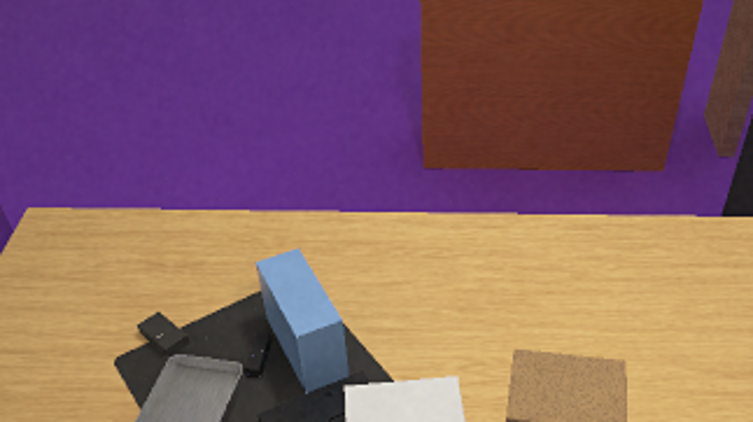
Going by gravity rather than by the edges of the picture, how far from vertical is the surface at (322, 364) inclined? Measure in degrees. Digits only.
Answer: 0
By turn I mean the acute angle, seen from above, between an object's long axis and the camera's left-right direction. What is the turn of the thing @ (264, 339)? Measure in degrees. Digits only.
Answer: 82
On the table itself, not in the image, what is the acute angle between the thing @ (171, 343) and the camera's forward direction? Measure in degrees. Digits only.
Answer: 42
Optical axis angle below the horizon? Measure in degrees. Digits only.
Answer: 39
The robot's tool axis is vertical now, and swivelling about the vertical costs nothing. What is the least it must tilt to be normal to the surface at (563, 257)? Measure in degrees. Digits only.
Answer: 0
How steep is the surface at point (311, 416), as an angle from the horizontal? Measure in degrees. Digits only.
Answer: 0
